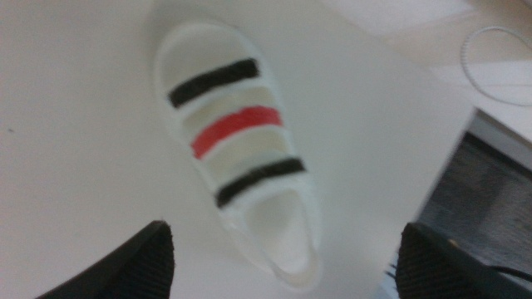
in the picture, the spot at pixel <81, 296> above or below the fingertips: below
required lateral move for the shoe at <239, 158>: left
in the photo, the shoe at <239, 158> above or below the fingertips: above
